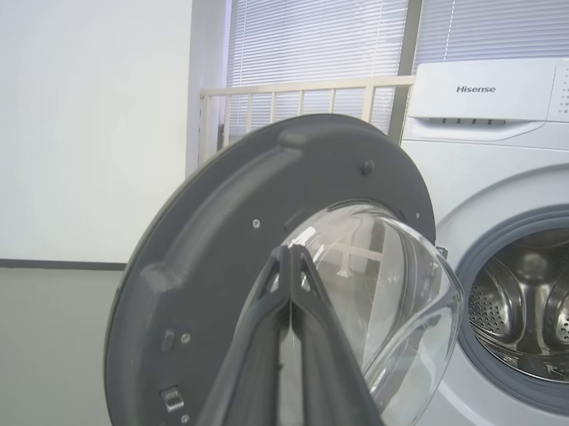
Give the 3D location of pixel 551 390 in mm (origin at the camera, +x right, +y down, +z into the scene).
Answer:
(418, 280, 436)

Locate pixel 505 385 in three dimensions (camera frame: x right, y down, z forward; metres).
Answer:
(0.363, 0.285, 0.465)

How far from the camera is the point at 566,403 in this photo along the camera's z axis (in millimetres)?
421

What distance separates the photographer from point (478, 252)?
1.527ft

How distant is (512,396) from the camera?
0.461m

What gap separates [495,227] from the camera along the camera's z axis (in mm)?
448

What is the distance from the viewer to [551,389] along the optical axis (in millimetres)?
436

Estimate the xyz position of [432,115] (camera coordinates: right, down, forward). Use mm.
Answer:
(347, -228, 667)

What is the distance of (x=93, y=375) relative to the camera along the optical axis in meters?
0.741

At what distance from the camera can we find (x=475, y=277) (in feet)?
1.557

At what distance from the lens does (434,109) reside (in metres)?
0.668

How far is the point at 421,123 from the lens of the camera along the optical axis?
27.12 inches
